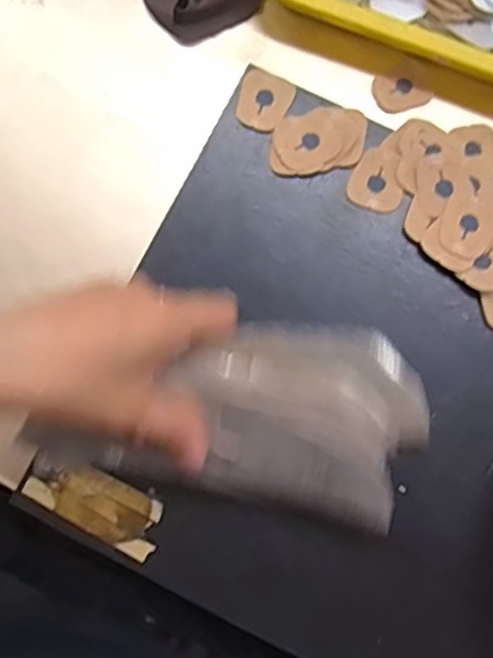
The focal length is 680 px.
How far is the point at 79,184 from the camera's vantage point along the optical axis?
1.500 ft

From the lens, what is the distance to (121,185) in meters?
0.454

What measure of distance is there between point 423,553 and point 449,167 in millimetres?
228

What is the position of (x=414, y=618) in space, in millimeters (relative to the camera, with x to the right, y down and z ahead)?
(94, 160, 387)

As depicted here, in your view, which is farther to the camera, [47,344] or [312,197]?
[312,197]

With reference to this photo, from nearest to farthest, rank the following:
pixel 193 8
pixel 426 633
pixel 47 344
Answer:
pixel 47 344
pixel 426 633
pixel 193 8

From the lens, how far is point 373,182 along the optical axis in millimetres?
412

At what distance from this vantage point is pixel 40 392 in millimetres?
309

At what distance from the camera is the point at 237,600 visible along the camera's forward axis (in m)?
0.408

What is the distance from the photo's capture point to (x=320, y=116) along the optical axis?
418 millimetres

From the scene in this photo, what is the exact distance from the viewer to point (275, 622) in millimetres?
401

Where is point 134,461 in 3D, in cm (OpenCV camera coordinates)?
(-5.9, 7.0, 37.9)

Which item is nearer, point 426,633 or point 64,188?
point 426,633

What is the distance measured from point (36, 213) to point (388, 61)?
0.846 ft

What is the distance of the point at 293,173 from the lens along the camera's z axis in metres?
0.418

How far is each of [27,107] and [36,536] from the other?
0.911 ft

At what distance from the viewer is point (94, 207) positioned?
1.490ft

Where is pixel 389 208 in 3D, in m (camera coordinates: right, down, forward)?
(0.089, -0.075, 0.411)

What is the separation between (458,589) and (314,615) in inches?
3.24

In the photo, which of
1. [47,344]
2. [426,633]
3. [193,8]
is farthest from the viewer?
[193,8]

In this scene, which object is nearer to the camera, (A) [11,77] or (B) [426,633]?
(B) [426,633]

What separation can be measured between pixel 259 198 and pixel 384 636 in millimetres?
262

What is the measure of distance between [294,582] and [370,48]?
0.345m
